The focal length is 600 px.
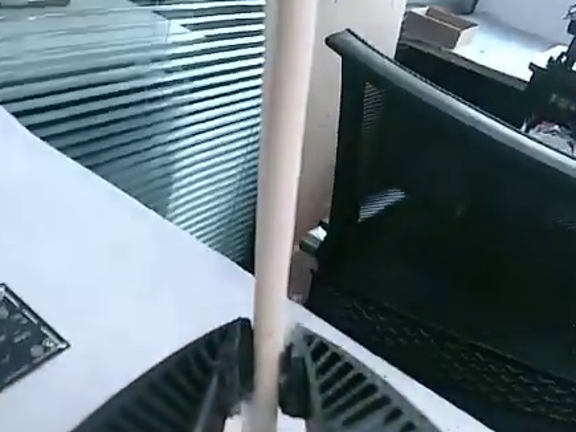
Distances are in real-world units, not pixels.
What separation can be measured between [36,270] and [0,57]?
37.5cm

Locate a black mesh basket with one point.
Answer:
[517,294]

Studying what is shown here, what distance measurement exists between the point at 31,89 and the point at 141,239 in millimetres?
358

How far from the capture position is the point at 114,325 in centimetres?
45.1

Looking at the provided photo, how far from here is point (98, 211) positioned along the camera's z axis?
22.24 inches

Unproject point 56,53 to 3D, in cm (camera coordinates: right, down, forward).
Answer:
(-30.3, -21.2, 78.5)

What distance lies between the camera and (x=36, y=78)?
78.0 centimetres

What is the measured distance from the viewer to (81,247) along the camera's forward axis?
51.7 centimetres

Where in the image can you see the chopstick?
(285, 135)

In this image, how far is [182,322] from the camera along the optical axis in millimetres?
472

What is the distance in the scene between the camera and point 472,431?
0.446 metres

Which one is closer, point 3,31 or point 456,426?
point 456,426

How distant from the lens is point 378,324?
0.604 m

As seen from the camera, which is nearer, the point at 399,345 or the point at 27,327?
the point at 27,327

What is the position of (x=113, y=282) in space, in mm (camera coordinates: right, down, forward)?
(-144, 55, 490)

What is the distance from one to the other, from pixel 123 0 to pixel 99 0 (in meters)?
0.038

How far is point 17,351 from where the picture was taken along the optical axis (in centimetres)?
40.8

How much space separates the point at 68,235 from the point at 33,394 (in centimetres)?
17.4
